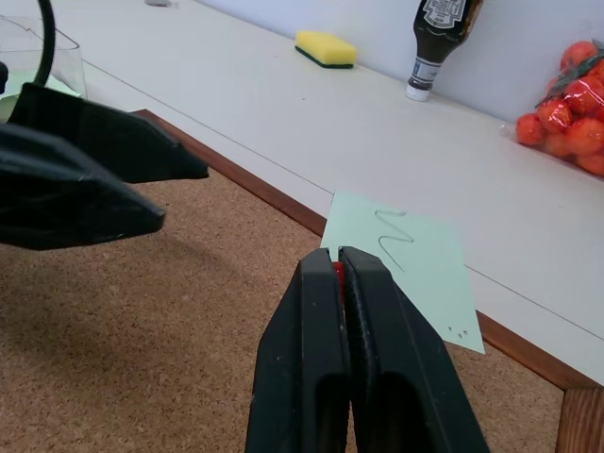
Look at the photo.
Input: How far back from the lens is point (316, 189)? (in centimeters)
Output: Estimated at 32.1 cm.
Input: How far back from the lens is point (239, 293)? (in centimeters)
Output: Estimated at 20.2 cm.
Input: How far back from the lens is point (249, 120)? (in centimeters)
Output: Estimated at 39.8 cm.
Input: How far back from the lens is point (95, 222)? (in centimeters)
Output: Estimated at 10.7 cm.
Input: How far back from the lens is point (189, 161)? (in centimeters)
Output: Estimated at 16.2 cm.
